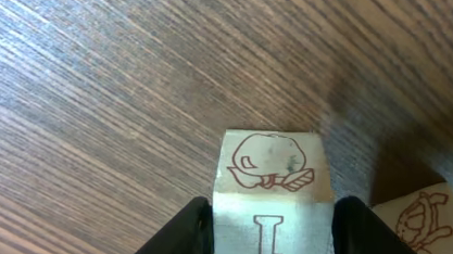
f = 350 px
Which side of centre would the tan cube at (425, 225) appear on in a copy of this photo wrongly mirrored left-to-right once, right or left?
Left
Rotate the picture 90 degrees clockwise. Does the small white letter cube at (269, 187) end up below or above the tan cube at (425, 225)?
Above
